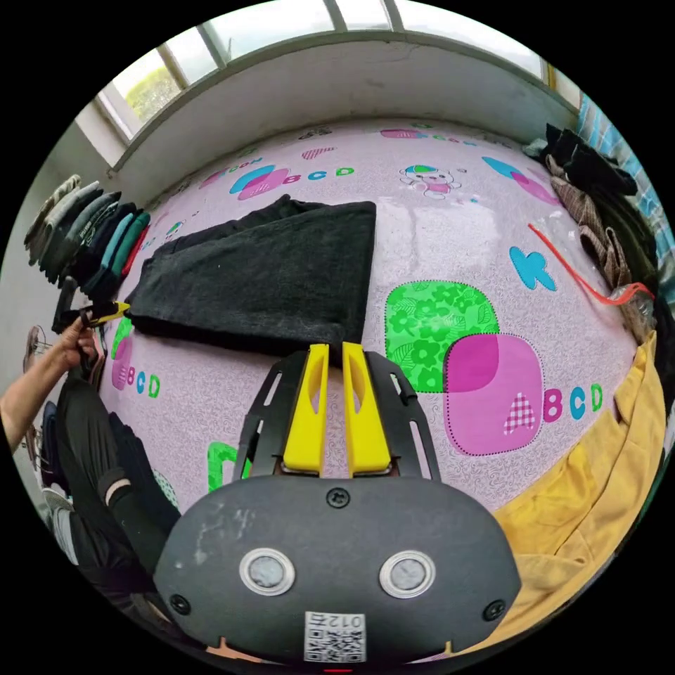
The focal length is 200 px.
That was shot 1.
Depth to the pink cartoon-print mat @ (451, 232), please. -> about 30.4 centimetres
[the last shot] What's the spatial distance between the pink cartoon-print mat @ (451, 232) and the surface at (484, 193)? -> about 23.4 centimetres
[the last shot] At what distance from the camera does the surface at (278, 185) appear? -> about 45.7 centimetres
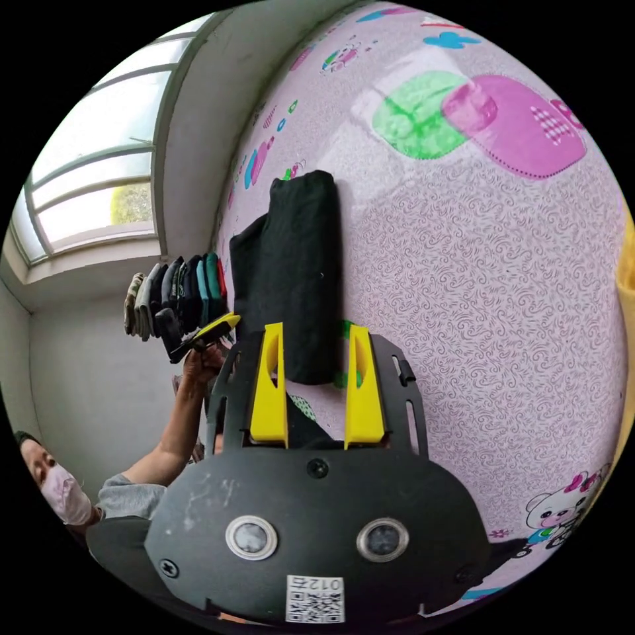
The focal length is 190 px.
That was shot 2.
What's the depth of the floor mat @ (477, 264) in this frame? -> about 13.3 centimetres
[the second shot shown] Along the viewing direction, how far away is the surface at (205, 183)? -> about 103.6 centimetres
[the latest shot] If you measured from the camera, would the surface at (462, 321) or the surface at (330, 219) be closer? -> the surface at (462, 321)
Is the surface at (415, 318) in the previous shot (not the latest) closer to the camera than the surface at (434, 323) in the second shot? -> no
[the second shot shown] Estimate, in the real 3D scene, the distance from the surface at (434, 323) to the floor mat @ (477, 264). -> about 7.5 centimetres
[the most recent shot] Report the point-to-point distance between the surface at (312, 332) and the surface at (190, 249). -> about 208.1 centimetres
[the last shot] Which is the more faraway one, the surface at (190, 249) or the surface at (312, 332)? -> the surface at (190, 249)
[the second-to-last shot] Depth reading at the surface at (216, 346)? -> about 31.2 centimetres
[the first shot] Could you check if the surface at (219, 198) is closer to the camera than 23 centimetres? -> no
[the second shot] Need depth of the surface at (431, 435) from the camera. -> about 18.0 centimetres
